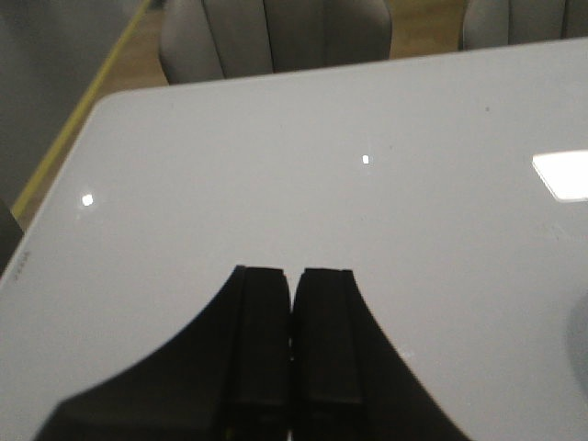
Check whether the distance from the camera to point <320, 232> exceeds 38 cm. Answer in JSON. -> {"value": true}
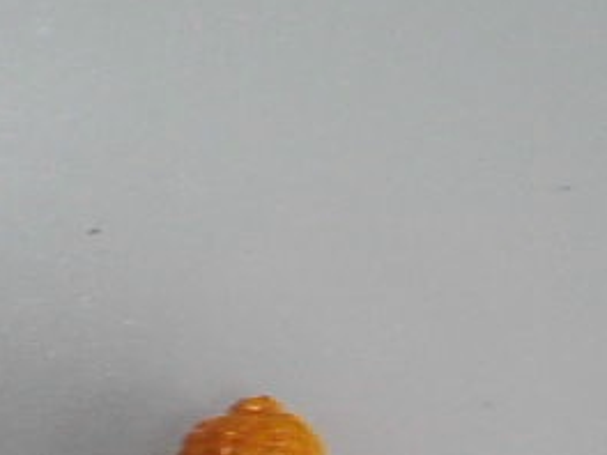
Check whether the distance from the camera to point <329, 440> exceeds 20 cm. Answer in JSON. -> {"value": true}
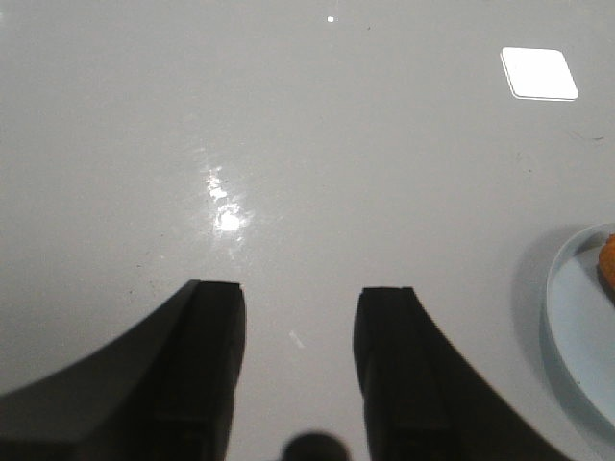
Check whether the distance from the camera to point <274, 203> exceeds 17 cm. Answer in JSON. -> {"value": true}
